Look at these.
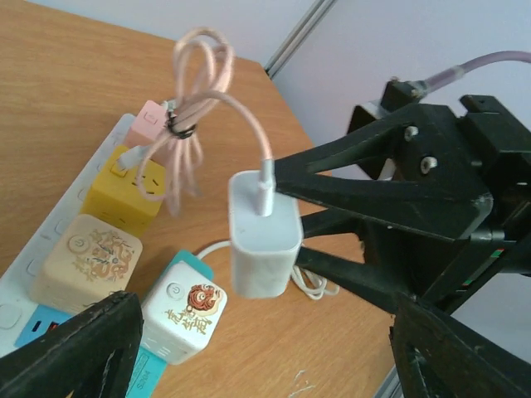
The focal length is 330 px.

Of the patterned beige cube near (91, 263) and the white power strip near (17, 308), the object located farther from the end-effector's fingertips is the white power strip.
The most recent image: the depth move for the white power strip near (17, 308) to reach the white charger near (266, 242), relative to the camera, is closer
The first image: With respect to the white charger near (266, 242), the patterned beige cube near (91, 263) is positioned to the left in the frame.
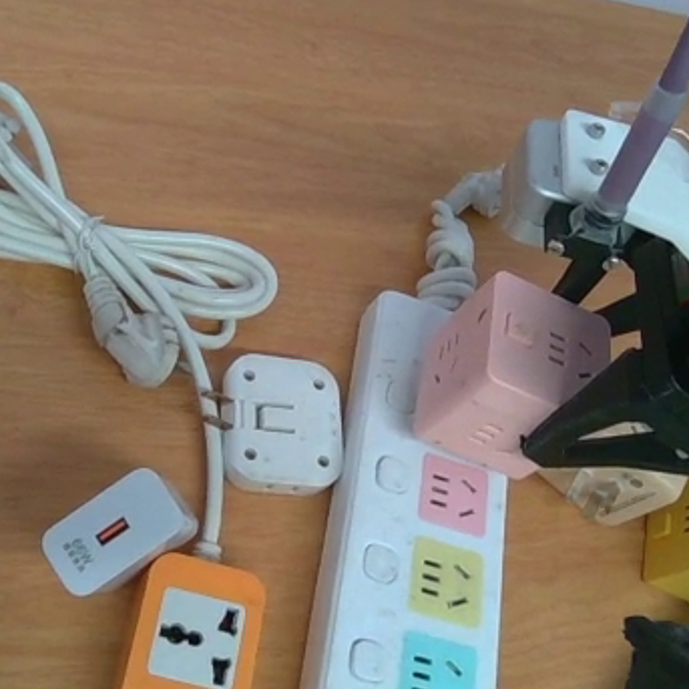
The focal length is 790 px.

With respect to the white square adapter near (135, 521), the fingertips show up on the right side of the frame.
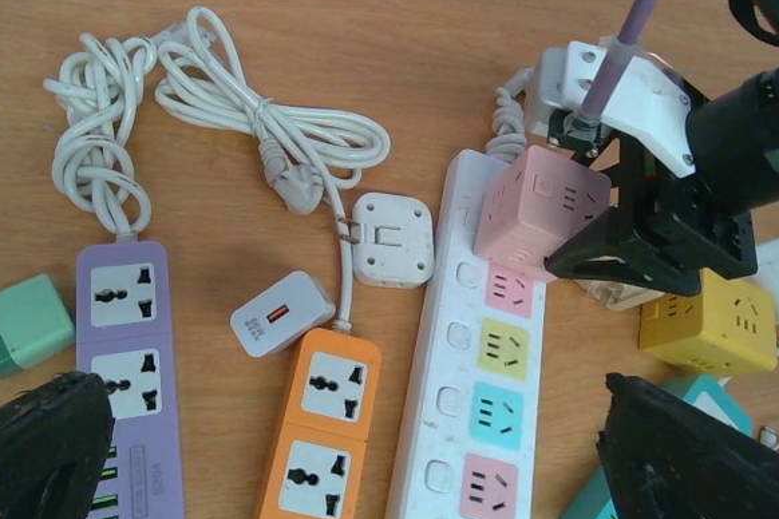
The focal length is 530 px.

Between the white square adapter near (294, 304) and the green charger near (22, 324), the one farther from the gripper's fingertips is the green charger.
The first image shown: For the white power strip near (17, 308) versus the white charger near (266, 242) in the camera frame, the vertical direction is down.
